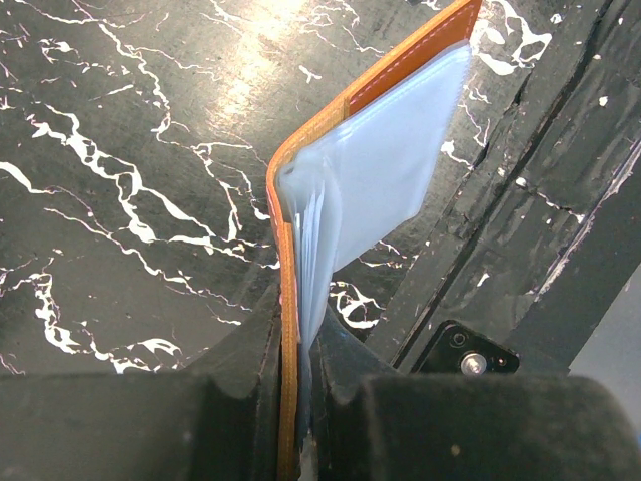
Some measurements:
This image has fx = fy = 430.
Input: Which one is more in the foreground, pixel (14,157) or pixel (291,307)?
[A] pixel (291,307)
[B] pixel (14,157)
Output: A
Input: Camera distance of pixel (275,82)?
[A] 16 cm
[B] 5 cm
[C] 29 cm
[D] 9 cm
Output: C
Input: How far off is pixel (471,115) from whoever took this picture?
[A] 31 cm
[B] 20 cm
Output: A
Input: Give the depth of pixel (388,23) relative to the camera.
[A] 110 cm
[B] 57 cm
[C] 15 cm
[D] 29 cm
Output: D
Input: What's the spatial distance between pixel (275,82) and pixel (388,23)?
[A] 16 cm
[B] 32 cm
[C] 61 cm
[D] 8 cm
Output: D
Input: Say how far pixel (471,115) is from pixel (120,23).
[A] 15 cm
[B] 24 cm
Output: B
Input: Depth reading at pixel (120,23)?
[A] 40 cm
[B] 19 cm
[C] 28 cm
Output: C
